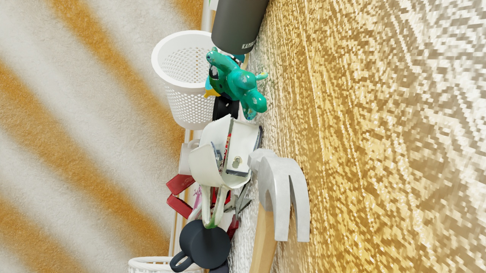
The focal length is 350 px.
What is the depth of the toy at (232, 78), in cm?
56.3
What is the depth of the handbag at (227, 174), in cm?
56.0
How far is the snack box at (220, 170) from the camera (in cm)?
77.3
